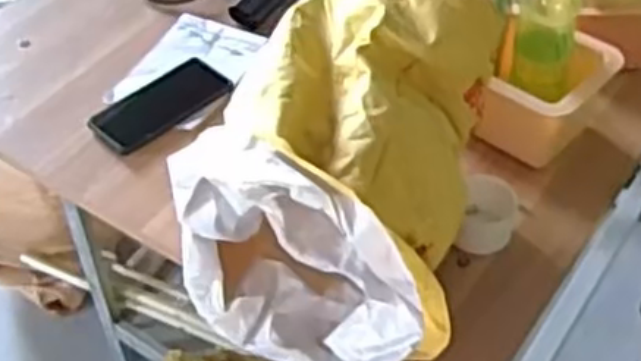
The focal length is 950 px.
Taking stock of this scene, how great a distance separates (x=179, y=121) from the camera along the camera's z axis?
1.087 metres

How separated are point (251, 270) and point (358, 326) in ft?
0.344

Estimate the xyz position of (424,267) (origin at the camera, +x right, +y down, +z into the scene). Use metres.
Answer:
(0.082, 0.069, 0.761)

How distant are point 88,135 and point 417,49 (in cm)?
41.8

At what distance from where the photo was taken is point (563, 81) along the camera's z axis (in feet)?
3.309

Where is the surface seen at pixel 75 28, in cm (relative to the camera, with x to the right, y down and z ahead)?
(-32.0, -19.8, 121.8)

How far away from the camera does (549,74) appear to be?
3.290 ft

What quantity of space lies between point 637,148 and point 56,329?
1.163 metres

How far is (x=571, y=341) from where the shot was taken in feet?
5.489

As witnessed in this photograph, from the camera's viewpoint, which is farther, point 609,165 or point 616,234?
point 616,234

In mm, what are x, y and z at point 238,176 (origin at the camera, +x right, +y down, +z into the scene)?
(-61, -3, 697)

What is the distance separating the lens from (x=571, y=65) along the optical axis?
1009 mm

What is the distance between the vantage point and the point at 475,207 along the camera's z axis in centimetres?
96.9

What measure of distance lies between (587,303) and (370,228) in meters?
1.131

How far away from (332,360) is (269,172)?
217 millimetres

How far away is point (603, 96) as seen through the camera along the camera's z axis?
1120 millimetres

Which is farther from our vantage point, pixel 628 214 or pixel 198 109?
pixel 628 214

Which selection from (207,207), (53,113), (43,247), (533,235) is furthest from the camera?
(43,247)

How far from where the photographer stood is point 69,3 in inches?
49.40

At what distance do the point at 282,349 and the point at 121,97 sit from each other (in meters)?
0.435

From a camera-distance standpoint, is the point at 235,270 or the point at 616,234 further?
the point at 616,234

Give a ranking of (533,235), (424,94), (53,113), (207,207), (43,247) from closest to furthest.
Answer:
1. (207,207)
2. (424,94)
3. (533,235)
4. (53,113)
5. (43,247)

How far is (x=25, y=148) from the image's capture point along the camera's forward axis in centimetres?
106.1
